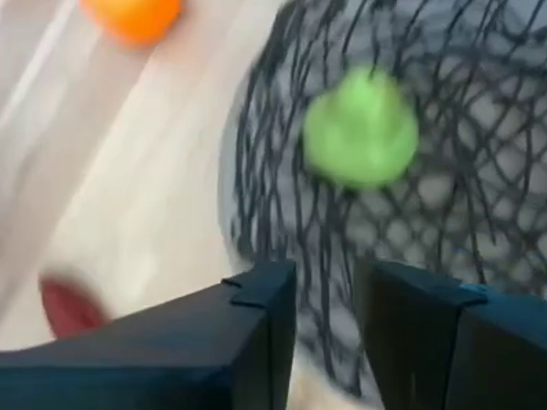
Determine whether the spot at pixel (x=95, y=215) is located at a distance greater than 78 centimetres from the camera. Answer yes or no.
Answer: No
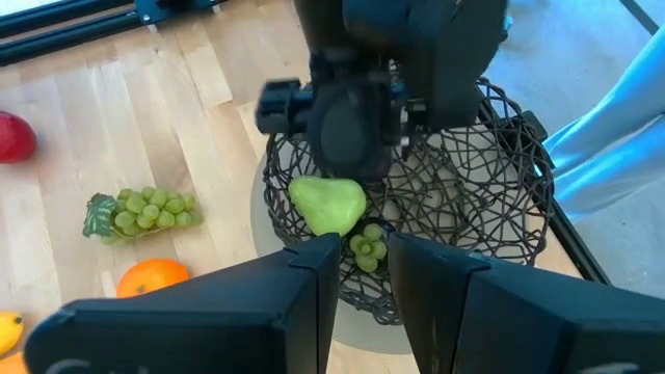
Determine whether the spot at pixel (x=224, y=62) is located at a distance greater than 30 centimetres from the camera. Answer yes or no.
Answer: Yes
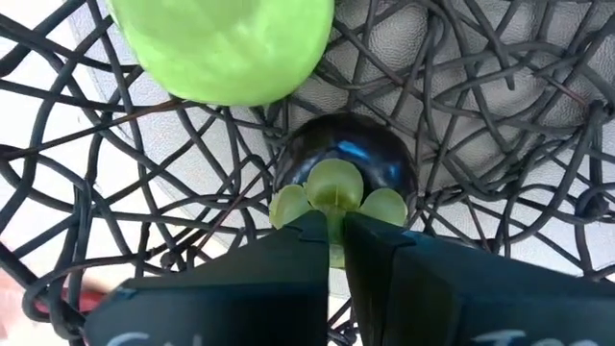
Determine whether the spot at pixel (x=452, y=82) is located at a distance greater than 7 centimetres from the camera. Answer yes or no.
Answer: Yes
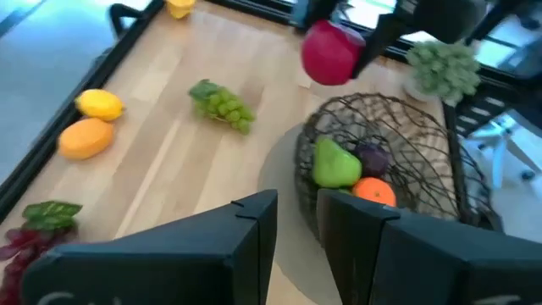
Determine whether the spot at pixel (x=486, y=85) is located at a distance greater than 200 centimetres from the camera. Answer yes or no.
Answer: No
